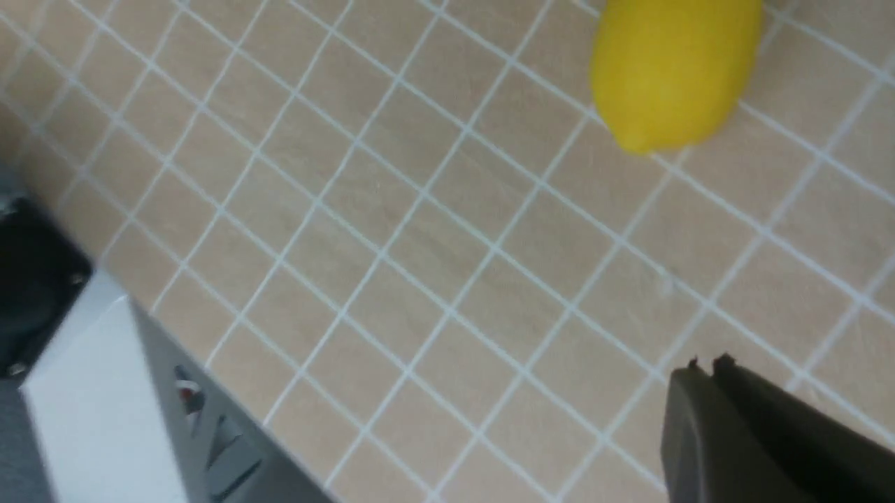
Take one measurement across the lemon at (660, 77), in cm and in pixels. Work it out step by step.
Real size: about 6.4 cm
Edges: (590, 77), (749, 77)
Size in pixels = 749 - 590 = 159 px
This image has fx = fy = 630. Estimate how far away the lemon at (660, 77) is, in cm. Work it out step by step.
Depth = focal length * real size / size in pixels = 630 * 6.4 / 159 = 25.4 cm
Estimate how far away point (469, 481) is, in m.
0.328
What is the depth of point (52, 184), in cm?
41.8
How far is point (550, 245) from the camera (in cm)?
32.0
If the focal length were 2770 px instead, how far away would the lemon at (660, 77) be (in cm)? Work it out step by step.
Depth = focal length * real size / size in pixels = 2770 * 6.4 / 159 = 111.5 cm
